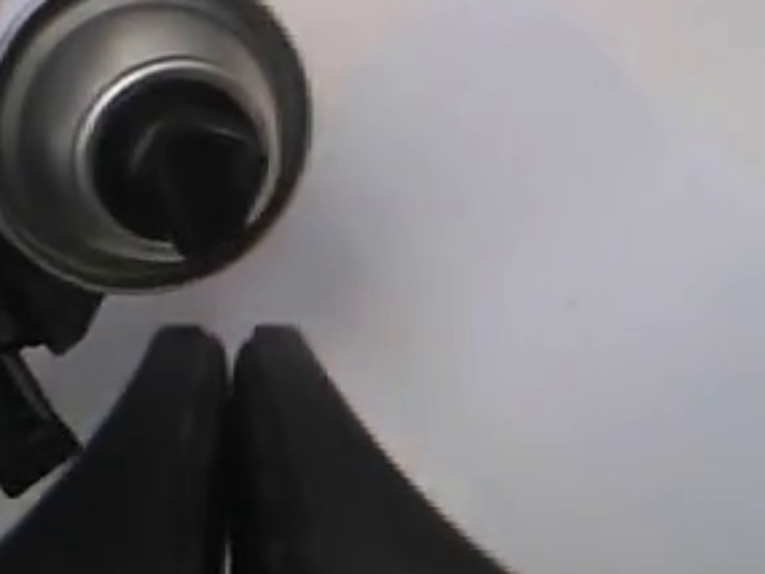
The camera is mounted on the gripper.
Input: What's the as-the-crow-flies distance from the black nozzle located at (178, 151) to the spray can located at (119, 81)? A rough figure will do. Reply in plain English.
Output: About 0.02 metres apart.
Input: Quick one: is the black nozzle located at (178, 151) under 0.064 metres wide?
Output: yes
